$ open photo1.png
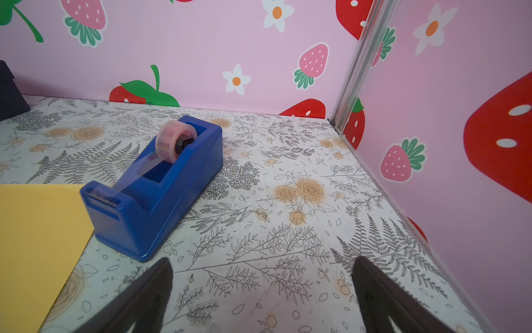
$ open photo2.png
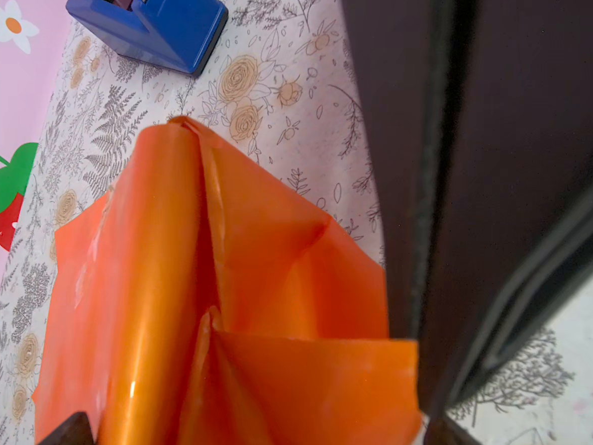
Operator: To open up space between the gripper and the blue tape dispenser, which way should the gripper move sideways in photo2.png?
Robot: right
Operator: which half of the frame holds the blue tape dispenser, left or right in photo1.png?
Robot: left
